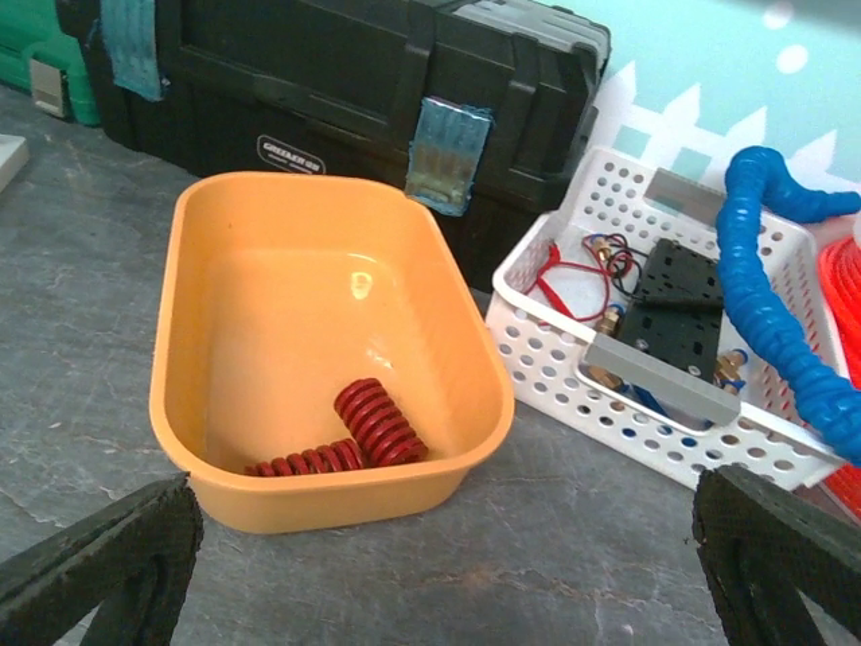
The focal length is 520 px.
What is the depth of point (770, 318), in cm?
28.6
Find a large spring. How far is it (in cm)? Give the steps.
Location: (342, 456)
Edges: (259, 463), (361, 453)
Apparent size = √((361 − 259)² + (463 − 453)²) = 102 px
Real size ≈ 4.7 cm
Distance from the camera = focal length × real size / apparent size = 520 × 4.7 / 102 = 24.0 cm
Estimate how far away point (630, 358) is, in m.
0.27
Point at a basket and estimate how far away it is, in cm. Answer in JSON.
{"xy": [758, 434], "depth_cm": 26.7}
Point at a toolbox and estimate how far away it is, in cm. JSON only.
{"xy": [450, 101], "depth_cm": 33.1}
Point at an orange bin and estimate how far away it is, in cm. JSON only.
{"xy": [310, 285], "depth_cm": 37.8}
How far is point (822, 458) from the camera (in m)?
0.26
